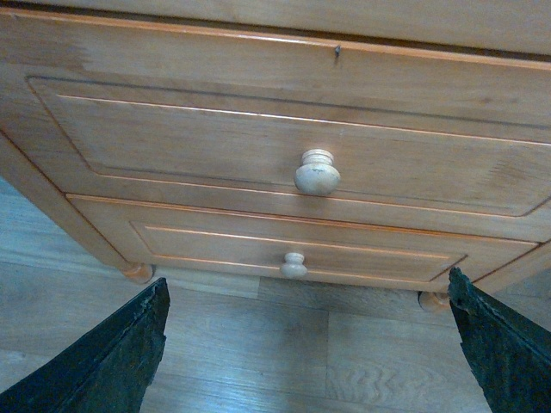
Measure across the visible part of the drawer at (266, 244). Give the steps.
True size ≈ 37.3 cm
Edges: (96, 227), (495, 269)
Apparent size = √((495 − 96)² + (269 − 227)²) = 401 px
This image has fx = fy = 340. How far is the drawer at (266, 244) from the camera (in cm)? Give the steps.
Depth = focal length × true size ÷ apparent size = 340 × 37.3 ÷ 401 = 31.6 cm
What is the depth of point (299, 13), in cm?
12.5
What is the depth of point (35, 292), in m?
0.495
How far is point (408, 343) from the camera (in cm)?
47.8
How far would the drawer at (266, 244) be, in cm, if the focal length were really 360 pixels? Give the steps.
Depth = focal length × true size ÷ apparent size = 360 × 37.3 ÷ 401 = 33.5 cm
